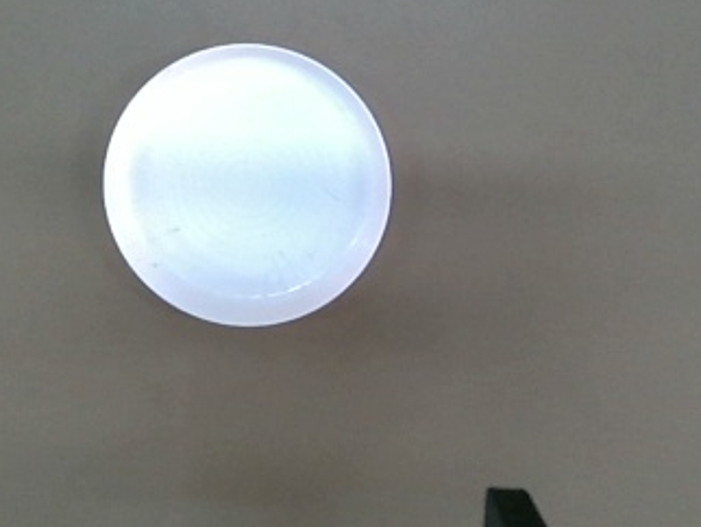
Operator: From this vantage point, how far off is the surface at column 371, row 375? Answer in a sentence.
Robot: The photo places the surface at column 371, row 375 at a depth of 598 mm.
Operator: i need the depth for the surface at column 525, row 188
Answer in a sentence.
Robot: Measured from the camera, the surface at column 525, row 188 is 568 mm away.
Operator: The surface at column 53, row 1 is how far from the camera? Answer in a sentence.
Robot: The photo places the surface at column 53, row 1 at a depth of 514 mm.
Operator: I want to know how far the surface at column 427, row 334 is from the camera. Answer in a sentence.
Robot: The distance from the camera to the surface at column 427, row 334 is 592 mm.
